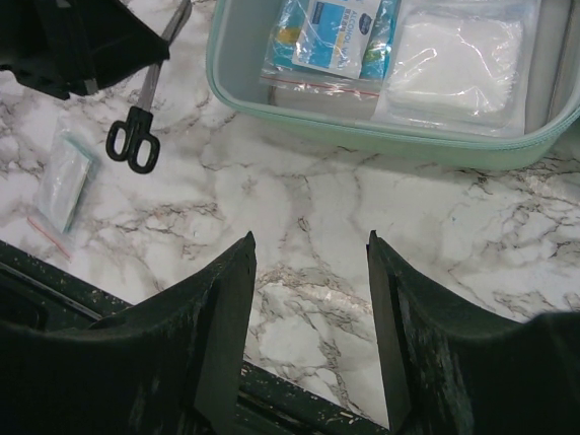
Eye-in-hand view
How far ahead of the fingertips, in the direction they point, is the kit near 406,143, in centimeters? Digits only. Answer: 8.9
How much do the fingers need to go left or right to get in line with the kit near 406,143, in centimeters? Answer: right 5.2
